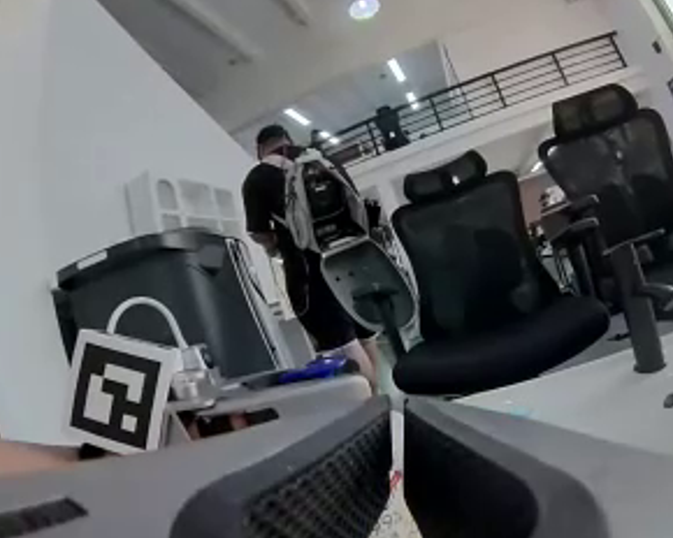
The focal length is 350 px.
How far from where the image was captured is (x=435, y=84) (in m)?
6.116

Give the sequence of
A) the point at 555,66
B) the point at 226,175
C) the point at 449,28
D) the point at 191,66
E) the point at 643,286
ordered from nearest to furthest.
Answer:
the point at 643,286, the point at 226,175, the point at 555,66, the point at 449,28, the point at 191,66

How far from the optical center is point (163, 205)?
2.458 meters

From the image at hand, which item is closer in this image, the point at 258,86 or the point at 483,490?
the point at 483,490

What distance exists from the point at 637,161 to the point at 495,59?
5521 mm

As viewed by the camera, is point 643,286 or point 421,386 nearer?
point 643,286

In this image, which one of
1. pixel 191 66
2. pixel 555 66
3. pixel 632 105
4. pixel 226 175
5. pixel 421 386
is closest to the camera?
pixel 421 386

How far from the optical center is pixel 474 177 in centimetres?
128.5

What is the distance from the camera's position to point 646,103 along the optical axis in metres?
4.002

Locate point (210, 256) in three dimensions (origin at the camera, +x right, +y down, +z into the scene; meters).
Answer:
(-0.415, -0.036, 1.147)

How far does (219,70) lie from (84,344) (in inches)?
309.61

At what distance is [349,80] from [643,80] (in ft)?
17.691

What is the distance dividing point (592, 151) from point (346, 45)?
6161mm

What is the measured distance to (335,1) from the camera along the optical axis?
18.387ft

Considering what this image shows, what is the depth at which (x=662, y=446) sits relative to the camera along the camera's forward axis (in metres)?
0.245

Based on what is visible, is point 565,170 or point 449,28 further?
point 449,28

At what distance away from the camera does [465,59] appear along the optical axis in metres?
5.240

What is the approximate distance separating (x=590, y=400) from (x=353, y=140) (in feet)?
21.521

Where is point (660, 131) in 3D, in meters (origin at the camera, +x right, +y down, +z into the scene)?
(1.205, -0.499, 0.904)

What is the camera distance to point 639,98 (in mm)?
4007

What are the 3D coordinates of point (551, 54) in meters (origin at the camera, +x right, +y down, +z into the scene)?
(3.601, -3.677, 4.580)

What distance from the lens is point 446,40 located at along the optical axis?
527.5 centimetres

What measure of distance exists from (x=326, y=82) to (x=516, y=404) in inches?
266.29
